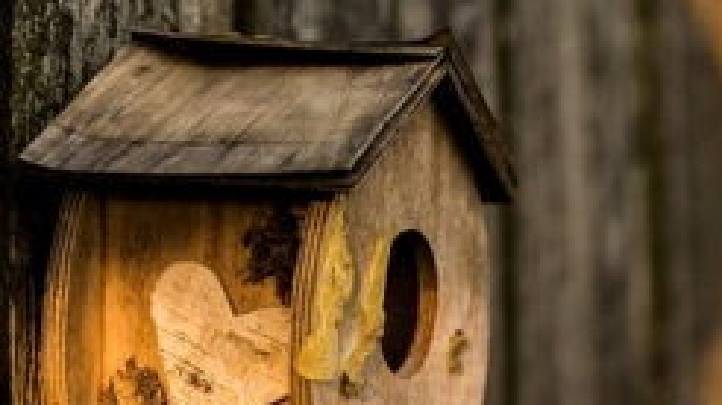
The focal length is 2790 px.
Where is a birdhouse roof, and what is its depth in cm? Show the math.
Position in the image: (262, 112)
Edge pixels: (22, 154), (485, 107)
Size in the image = √((485 - 22)² + (154 - 107)²) = 465 px
Real size ≈ 16.1 cm
Depth = focal length · real size / size in the image = 2790 · 16.1 / 465 = 96.6 cm
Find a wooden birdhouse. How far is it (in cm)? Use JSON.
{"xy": [268, 297], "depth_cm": 95.6}
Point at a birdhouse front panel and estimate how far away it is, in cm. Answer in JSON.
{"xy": [394, 336], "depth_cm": 103.8}
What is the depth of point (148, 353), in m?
0.98
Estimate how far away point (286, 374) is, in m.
0.95
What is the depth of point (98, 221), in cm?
98.1
